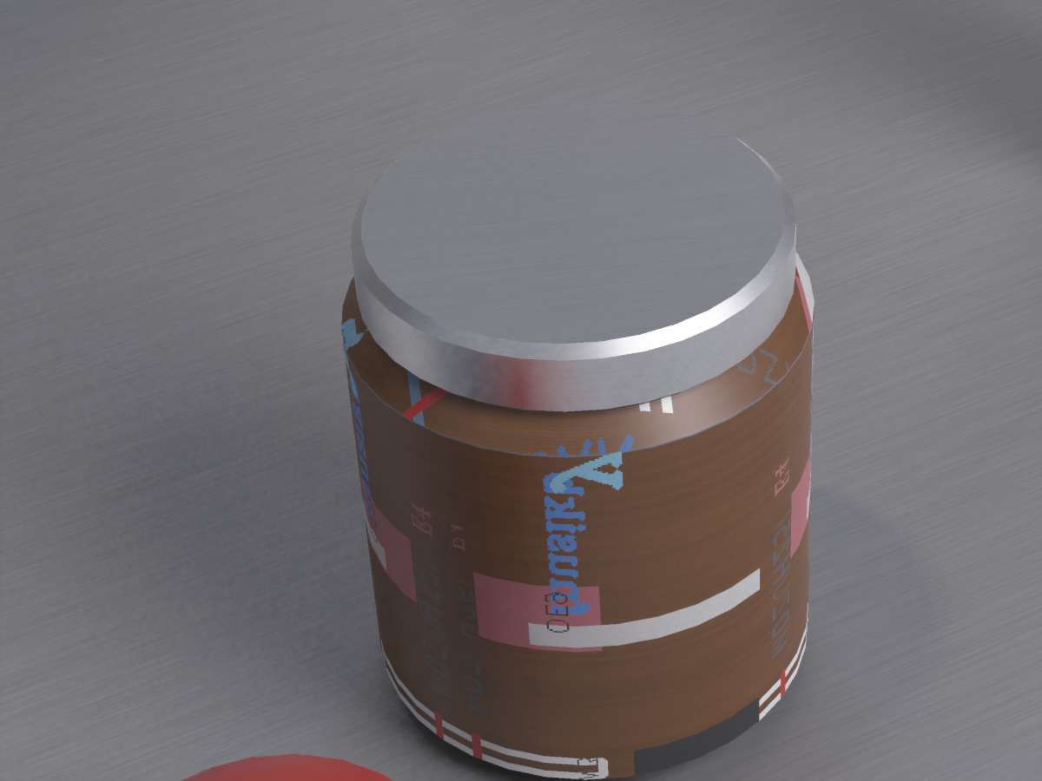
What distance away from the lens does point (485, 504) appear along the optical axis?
450mm

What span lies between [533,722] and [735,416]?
0.076 meters

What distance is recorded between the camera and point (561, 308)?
0.438 metres

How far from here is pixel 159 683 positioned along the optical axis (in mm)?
524

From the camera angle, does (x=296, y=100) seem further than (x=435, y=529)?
Yes

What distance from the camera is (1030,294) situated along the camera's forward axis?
1.999ft

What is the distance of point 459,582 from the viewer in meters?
0.466

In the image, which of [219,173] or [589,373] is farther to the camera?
[219,173]

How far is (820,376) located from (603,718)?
0.139m

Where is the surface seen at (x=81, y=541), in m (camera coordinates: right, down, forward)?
(-0.095, 0.033, 0.559)

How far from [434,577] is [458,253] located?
0.061 m

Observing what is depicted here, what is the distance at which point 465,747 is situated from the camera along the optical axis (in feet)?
1.624

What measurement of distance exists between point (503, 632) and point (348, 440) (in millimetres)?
122

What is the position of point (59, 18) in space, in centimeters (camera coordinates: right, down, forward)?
(-13.2, -10.6, 73.6)

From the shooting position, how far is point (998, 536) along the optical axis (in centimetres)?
54.4

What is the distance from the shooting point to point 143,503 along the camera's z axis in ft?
1.863

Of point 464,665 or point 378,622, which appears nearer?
point 464,665
